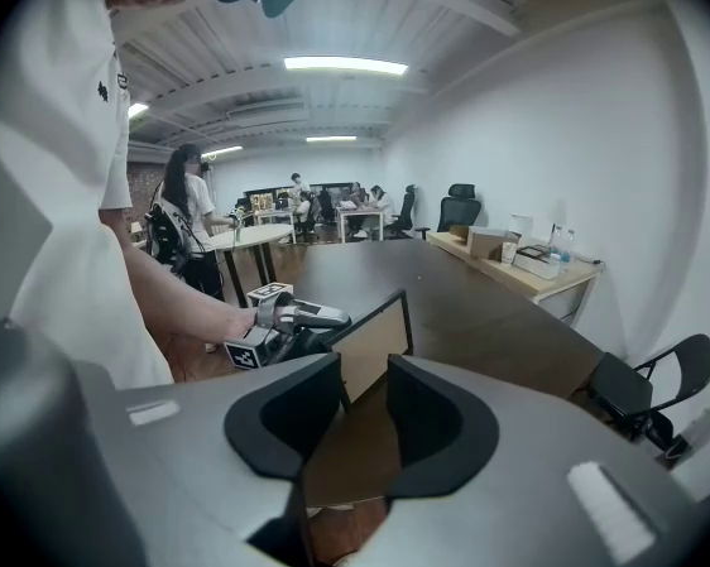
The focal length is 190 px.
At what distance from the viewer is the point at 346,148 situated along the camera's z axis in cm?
415.2

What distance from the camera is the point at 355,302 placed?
1.930 ft

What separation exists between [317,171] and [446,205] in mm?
3648

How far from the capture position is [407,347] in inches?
15.41

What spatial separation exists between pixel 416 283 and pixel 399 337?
13.79 inches

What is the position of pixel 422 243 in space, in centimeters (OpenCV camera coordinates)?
(42.5, -25.3, 114.2)

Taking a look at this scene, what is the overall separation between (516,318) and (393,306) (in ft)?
1.321

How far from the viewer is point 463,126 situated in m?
1.569

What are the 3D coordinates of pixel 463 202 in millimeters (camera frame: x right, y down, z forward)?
(1150, -855, 1755)

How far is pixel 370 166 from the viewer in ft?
14.497

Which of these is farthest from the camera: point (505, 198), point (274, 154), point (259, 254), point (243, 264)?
point (274, 154)

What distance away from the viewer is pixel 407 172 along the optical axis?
3.113m

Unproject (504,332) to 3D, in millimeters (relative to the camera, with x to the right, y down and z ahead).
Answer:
(380, 134, 407)

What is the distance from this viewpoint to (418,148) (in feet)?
8.412

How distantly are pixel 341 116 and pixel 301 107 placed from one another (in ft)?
3.721

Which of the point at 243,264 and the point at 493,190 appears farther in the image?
the point at 243,264

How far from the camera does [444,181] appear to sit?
220.3 centimetres

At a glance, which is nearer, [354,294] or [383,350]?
[383,350]

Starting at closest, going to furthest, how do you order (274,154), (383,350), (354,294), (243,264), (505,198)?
(383,350) < (354,294) < (505,198) < (243,264) < (274,154)

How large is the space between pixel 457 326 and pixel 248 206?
5.268m

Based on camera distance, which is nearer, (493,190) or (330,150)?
(493,190)

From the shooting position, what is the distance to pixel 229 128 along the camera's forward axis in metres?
2.734

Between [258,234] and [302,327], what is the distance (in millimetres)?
1550
